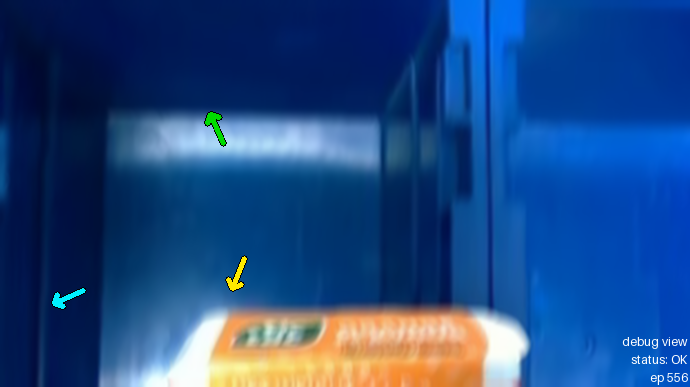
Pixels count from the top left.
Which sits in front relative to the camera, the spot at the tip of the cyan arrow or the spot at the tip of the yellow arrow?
spot at the tip of the cyan arrow
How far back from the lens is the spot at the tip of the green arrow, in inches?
8.3
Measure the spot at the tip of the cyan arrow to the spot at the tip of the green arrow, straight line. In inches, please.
2.9
